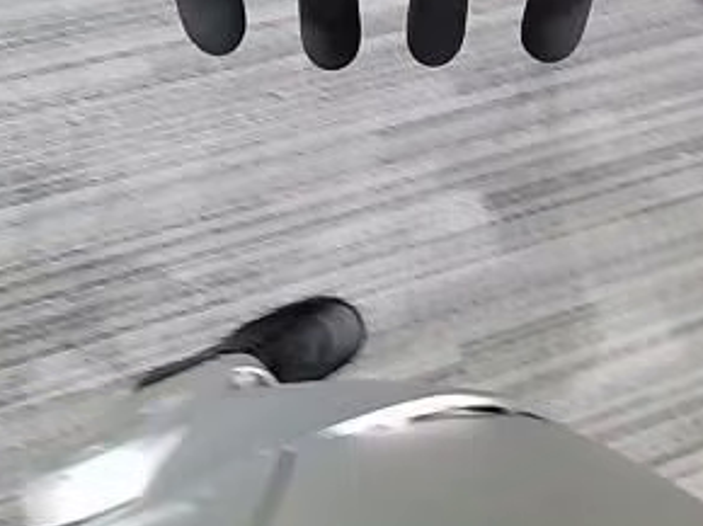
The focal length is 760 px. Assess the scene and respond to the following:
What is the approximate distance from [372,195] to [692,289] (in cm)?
30.2

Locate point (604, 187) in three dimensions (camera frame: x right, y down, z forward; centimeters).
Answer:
(22.5, -6.8, 65.9)

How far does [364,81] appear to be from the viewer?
65.4 centimetres

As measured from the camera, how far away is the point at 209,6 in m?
0.157

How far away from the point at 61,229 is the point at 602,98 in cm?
47.0

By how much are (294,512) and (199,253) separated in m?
0.482

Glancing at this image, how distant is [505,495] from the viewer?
0.160 m

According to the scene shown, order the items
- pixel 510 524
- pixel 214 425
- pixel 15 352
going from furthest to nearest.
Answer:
1. pixel 15 352
2. pixel 214 425
3. pixel 510 524

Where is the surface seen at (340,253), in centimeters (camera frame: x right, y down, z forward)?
(-1.0, -0.9, 64.7)

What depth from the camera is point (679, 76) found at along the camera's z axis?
2.194 feet

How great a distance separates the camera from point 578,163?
2.156 ft

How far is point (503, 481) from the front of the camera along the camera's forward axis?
164mm

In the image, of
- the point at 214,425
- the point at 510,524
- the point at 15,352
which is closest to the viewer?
the point at 510,524

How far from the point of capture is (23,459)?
0.608 meters

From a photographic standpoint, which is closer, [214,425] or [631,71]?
[214,425]

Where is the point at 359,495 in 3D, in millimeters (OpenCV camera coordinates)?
(2, 50, 171)

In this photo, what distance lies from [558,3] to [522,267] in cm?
49.0

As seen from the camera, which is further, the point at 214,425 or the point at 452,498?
the point at 214,425

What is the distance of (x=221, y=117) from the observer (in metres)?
0.642

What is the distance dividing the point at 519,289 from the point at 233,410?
0.429m

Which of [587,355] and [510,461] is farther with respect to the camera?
[587,355]

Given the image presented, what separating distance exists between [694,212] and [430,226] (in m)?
0.246

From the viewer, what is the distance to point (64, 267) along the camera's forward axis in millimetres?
624
